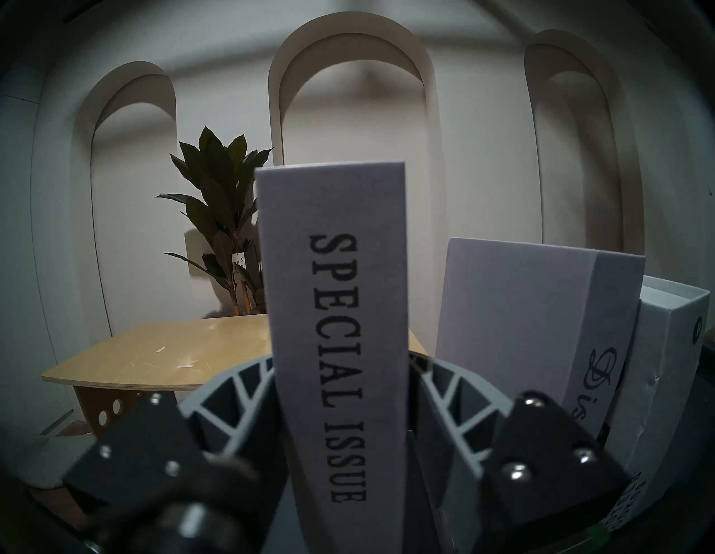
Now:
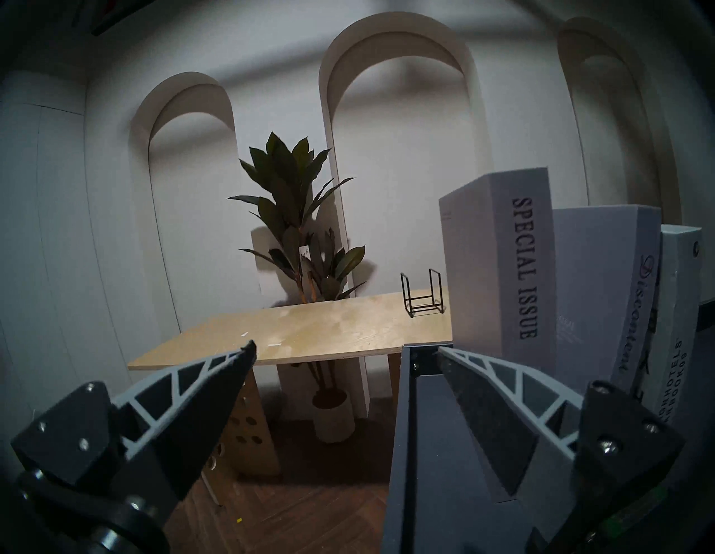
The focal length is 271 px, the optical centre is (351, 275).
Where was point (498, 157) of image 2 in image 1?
[451, 171]
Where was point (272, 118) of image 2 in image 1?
[216, 113]
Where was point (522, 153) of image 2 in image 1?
[476, 168]
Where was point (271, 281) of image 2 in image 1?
[205, 289]
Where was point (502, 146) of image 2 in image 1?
[455, 160]
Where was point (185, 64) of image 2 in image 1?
[136, 53]
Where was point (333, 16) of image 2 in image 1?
[292, 12]
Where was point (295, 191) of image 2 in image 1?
[230, 192]
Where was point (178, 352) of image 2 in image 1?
[88, 366]
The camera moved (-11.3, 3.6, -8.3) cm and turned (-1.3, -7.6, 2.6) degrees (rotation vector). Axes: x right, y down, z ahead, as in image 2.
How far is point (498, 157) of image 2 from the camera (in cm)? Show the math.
Same point in image 1: (451, 171)
Lens distortion: too large to triangulate
Estimated depth ≈ 124.6 cm
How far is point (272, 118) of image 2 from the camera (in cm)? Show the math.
Same point in image 1: (216, 113)
Lens distortion: too large to triangulate
Estimated depth ≈ 134.5 cm
